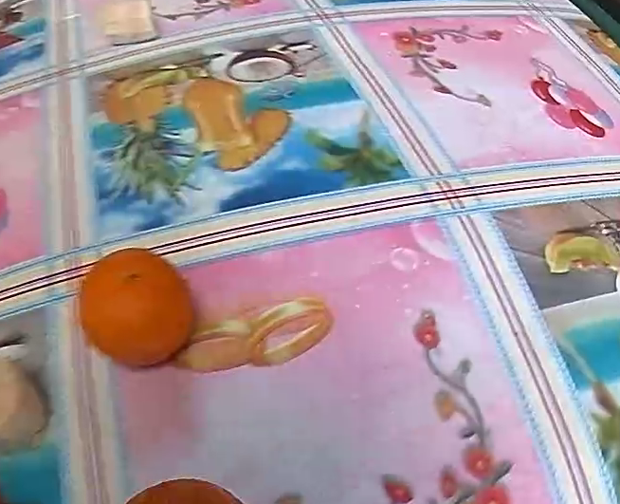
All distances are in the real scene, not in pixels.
What's the length of the vector from the spot at pixel (553, 196) to the spot at pixel (610, 266)? No need to be exact. Reply in plain English.
Answer:
distance from the spot at pixel (553, 196) to the spot at pixel (610, 266) is roughly 4 cm
Order the spot at pixel (76, 486) and the spot at pixel (619, 305) by distance to the camera: which is closest? Reply in plain English.
Answer:
Between the spot at pixel (619, 305) and the spot at pixel (76, 486), the nearer to the camera turns out to be the spot at pixel (76, 486).
Looking at this photo, what's the depth of the spot at pixel (468, 10)? No need to be exact. Reply in plain English.
Answer:
The spot at pixel (468, 10) appears at a camera distance of 33 cm.
I'm checking: the spot at pixel (593, 255) further than 10 cm from the camera? (yes/no)
Answer:
yes
Estimate the camera's range to the spot at pixel (553, 196). No need to be exact. Reply in plain English.
Answer:
From the viewpoint of this photo, the spot at pixel (553, 196) is 23 cm away.
